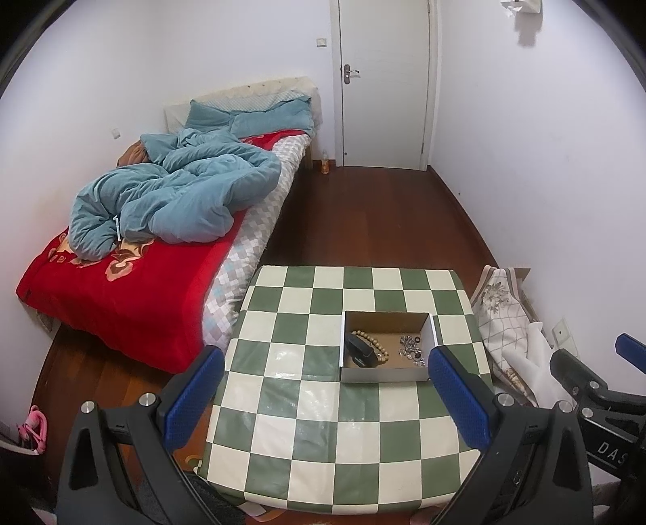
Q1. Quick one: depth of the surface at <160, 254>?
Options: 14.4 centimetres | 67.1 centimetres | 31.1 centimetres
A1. 67.1 centimetres

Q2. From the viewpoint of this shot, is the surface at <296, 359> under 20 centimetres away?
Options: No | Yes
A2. No

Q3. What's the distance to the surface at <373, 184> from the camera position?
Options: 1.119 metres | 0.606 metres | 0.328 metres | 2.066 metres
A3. 2.066 metres

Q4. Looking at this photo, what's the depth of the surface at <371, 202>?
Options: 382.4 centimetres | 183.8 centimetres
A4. 183.8 centimetres

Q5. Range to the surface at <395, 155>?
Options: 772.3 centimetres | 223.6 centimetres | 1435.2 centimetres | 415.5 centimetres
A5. 223.6 centimetres

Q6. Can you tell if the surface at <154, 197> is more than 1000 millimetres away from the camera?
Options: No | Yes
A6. No

